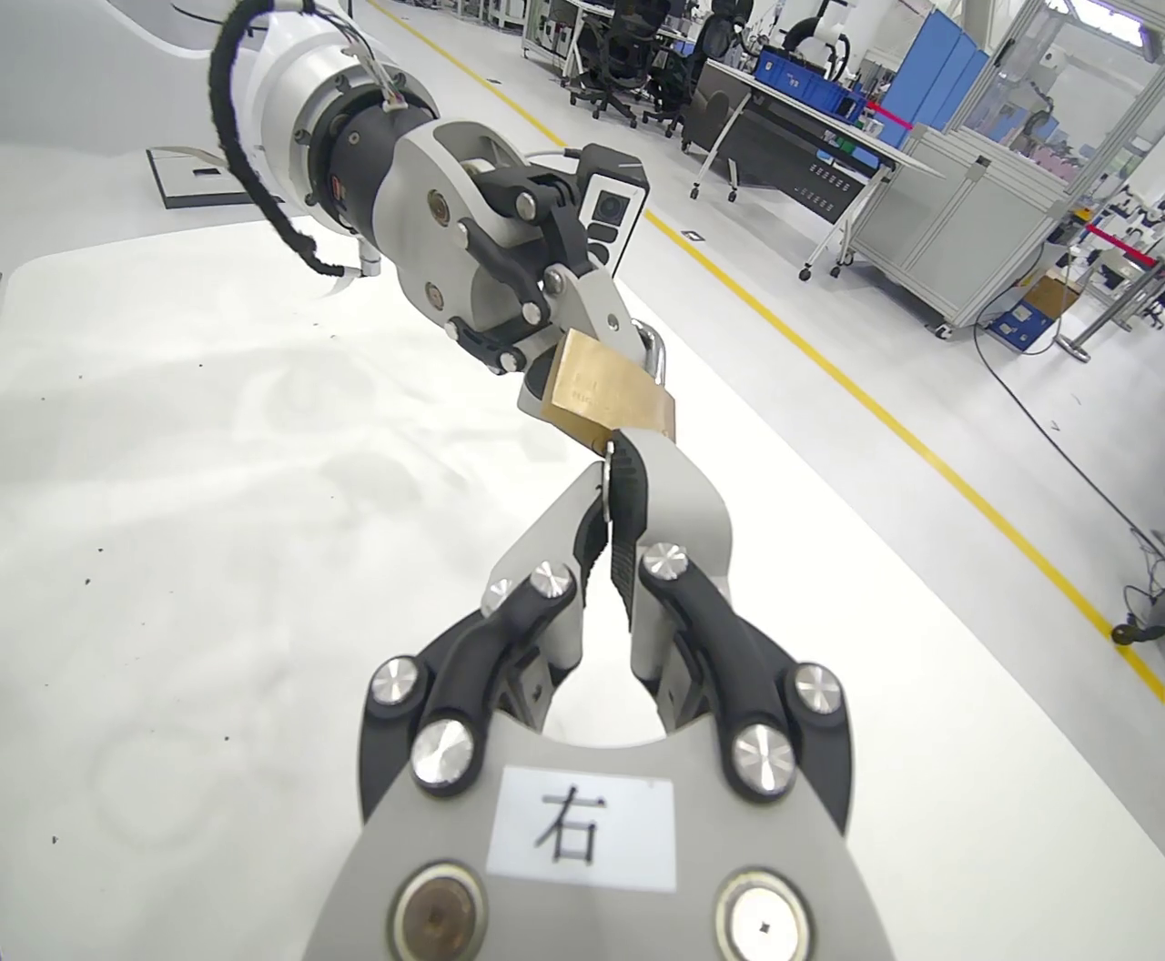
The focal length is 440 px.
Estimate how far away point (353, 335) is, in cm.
40.4
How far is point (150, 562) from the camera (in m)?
0.254
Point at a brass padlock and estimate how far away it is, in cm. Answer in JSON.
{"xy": [596, 391], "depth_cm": 14.1}
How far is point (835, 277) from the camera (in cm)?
273.0
